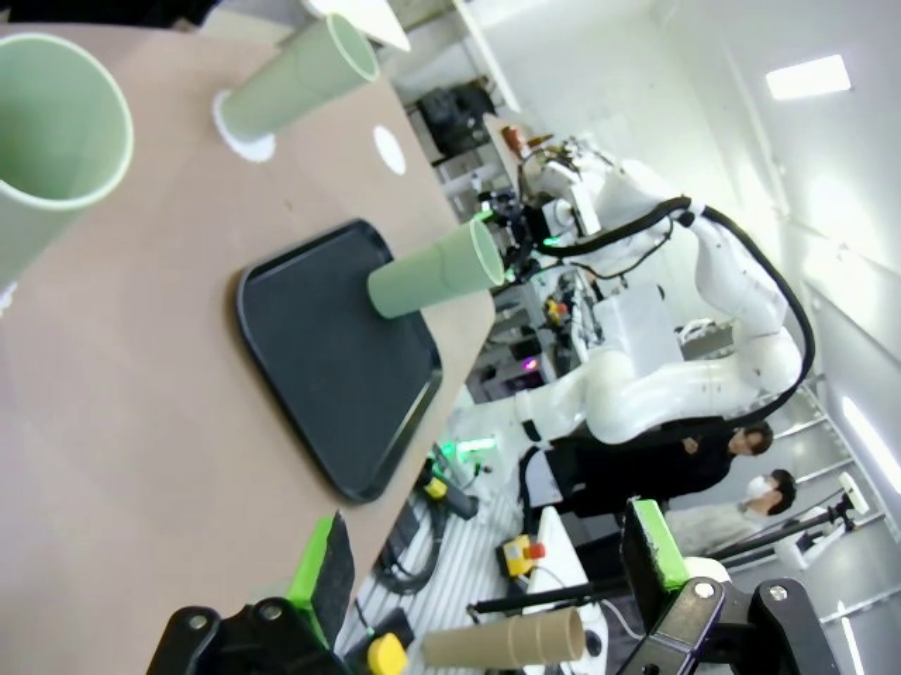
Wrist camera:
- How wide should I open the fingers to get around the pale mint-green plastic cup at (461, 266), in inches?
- Somewhere near 2.6 in.
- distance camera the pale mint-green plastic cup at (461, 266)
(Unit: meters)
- 0.595 m from the camera.
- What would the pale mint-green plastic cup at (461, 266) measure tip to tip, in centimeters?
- Probably 17.2 cm.
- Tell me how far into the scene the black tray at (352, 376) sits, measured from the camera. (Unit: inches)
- Estimated at 22.2 in.
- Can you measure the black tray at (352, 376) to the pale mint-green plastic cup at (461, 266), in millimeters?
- roughly 177 mm
